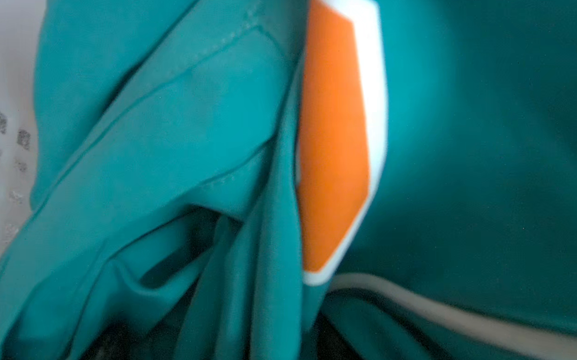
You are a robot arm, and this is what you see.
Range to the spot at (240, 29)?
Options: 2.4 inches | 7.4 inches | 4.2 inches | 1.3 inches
2.4 inches
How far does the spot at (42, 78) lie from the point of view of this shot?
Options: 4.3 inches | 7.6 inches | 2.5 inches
2.5 inches
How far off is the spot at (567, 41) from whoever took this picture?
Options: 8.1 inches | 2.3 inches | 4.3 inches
2.3 inches
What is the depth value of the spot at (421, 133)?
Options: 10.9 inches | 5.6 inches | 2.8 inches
2.8 inches
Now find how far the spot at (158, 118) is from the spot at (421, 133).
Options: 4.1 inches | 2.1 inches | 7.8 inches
2.1 inches
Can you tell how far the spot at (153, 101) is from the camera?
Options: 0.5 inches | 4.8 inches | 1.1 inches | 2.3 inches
2.3 inches
